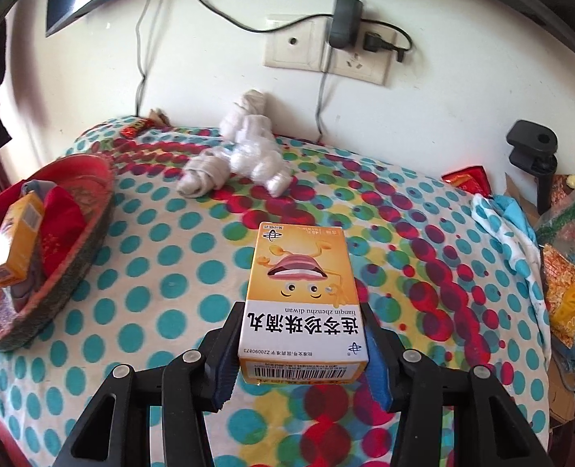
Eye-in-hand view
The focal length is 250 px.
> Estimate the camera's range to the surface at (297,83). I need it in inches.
13 in
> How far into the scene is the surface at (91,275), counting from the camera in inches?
7 in
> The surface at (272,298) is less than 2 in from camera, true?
No
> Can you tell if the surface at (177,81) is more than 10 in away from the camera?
Yes
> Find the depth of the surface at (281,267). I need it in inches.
5 in
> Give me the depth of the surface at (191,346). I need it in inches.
6 in
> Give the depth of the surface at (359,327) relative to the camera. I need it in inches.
4 in
